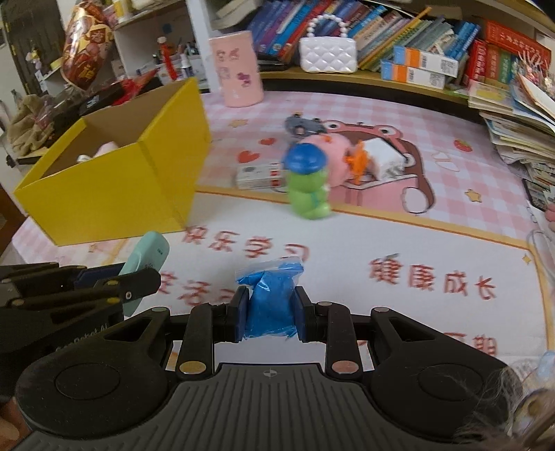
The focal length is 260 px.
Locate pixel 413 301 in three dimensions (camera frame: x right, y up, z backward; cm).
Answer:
(12.4, -6.0, -18.9)

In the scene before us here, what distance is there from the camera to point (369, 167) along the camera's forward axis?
294 millimetres

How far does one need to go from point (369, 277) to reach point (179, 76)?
33.90 inches

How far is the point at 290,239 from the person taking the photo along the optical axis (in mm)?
252

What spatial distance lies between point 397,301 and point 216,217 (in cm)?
20.5

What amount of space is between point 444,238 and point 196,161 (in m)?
0.32

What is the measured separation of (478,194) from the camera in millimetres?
255

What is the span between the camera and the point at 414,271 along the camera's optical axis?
208 mm

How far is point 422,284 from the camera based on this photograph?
0.20 meters

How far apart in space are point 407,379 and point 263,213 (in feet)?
0.80

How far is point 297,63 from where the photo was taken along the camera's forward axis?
0.54 meters

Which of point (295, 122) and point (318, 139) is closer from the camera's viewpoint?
point (318, 139)

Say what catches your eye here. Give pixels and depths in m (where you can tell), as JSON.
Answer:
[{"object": "blue cap", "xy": [306, 158], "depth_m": 0.222}, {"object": "blue bag", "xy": [272, 301], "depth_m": 0.117}, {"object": "bookshelf", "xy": [433, 31]}, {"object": "pink mat", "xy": [451, 138], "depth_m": 0.346}]

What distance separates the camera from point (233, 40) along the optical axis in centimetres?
39.0

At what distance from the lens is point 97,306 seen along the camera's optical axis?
0.330ft

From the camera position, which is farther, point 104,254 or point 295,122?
point 295,122

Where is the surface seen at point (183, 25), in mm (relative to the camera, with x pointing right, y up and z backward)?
(-324, 783, -717)

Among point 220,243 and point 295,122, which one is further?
point 295,122
